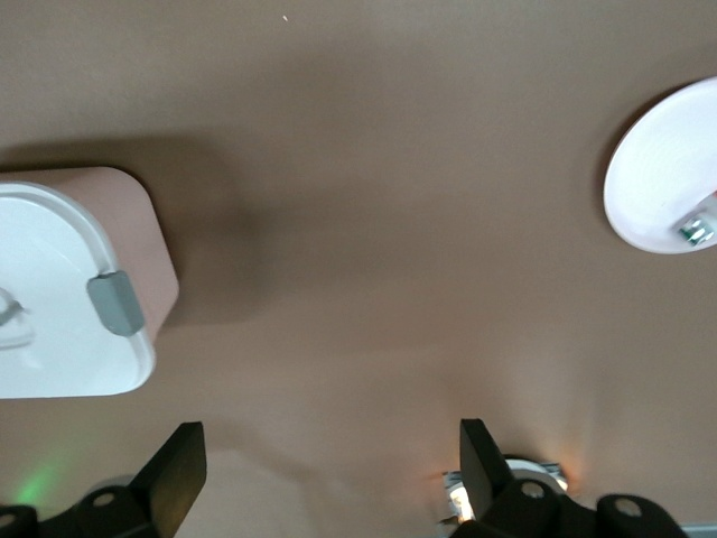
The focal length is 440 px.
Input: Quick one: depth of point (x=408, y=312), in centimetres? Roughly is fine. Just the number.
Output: 57
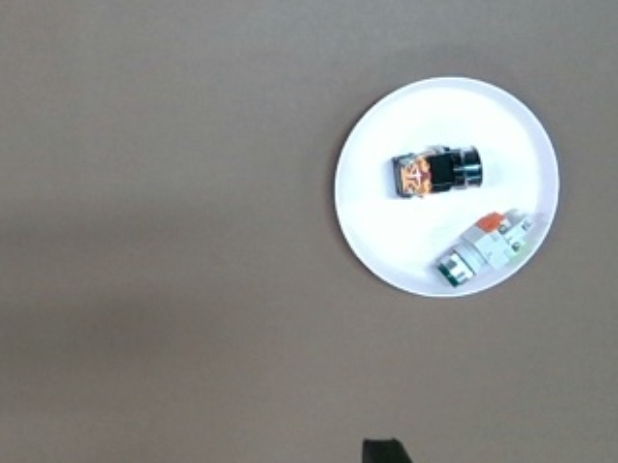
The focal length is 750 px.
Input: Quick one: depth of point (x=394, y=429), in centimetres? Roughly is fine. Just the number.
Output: 70
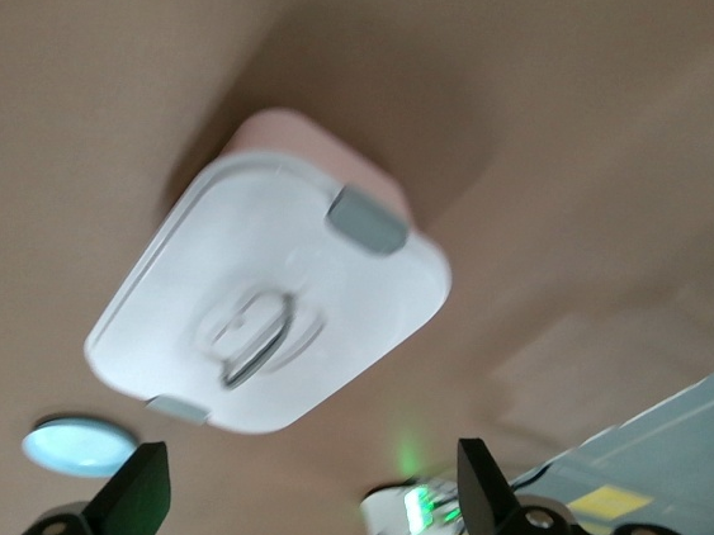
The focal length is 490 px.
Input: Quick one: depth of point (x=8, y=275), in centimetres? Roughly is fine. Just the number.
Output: 58
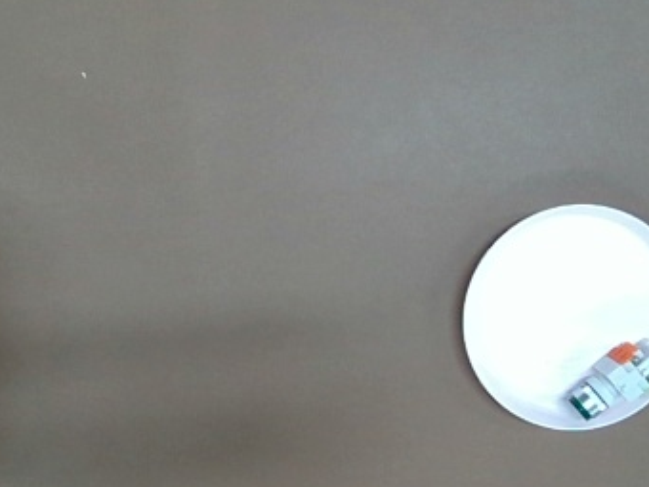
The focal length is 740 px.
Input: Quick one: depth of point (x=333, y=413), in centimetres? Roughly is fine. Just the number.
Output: 62
